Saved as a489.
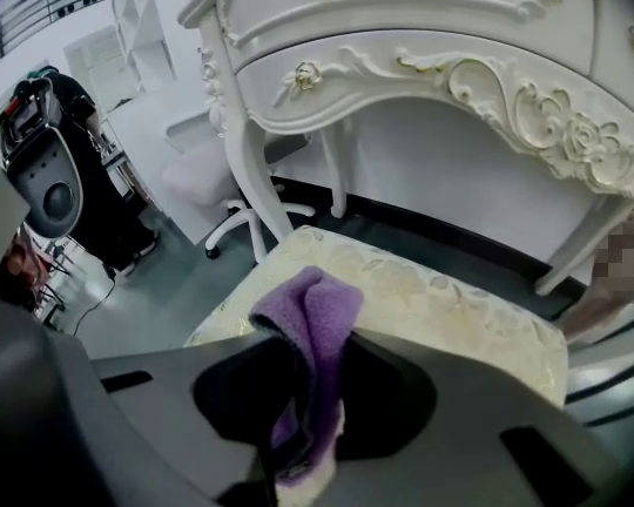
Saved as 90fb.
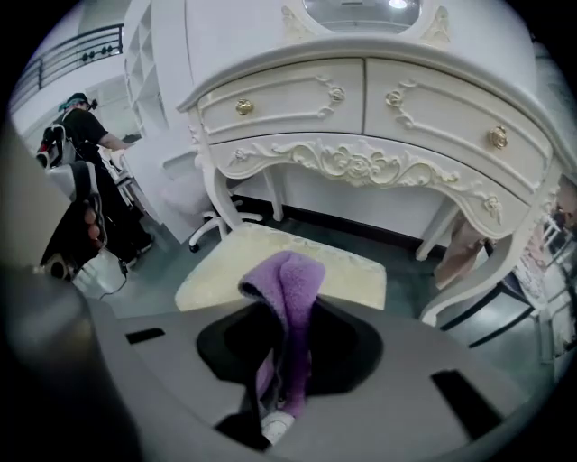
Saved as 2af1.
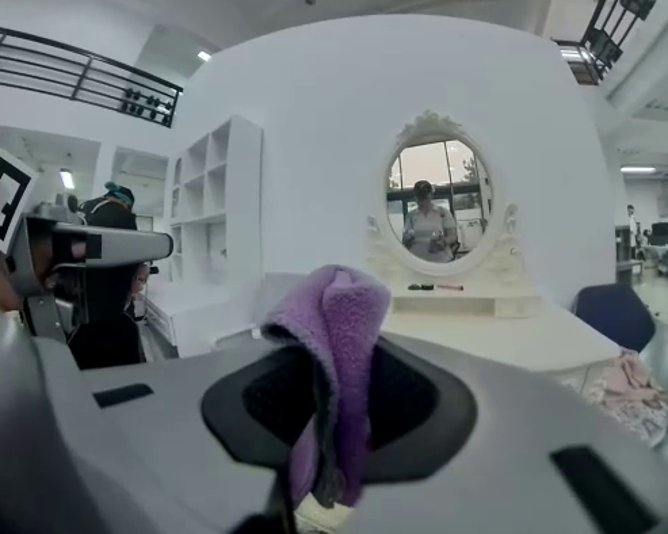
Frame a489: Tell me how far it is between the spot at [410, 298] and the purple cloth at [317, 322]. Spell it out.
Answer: eight centimetres
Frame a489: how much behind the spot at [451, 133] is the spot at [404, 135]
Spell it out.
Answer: nine centimetres
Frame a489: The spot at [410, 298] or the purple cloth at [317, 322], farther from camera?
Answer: the spot at [410, 298]
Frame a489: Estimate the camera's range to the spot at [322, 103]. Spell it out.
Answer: fourteen centimetres
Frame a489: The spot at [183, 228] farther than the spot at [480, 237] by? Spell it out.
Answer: twenty-seven centimetres
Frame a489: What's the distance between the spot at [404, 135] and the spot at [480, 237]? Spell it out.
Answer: forty-six centimetres
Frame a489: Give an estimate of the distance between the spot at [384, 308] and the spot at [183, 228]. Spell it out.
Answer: one hundred centimetres
